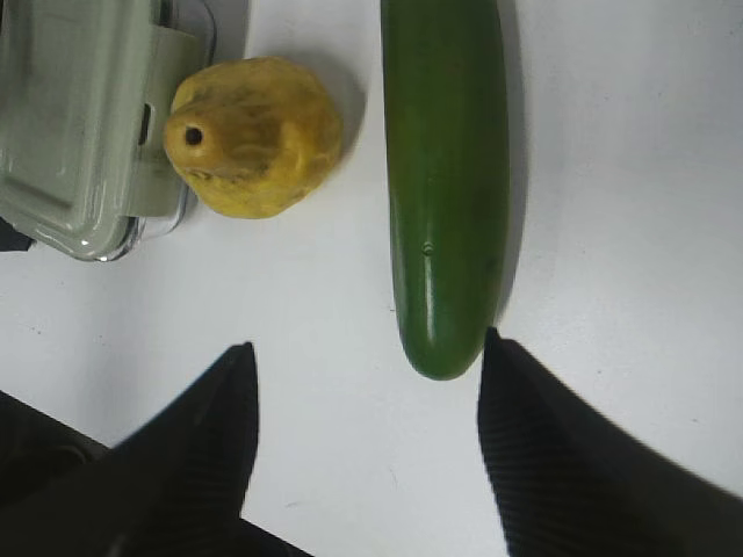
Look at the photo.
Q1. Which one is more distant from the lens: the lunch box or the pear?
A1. the lunch box

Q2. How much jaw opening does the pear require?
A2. 2.8 inches

